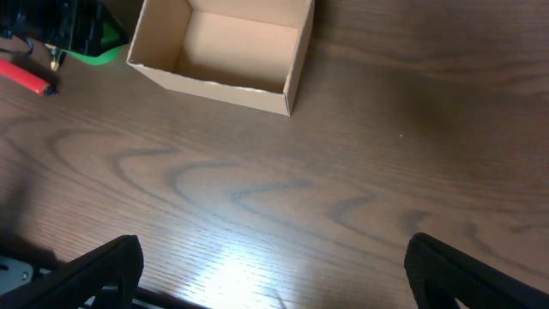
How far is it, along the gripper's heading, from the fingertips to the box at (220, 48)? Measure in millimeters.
372 millimeters
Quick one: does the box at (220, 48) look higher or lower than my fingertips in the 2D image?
higher
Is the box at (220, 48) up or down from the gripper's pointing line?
up
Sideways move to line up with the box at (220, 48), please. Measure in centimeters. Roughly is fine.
left 8 centimeters
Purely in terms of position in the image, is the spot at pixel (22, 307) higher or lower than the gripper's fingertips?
lower
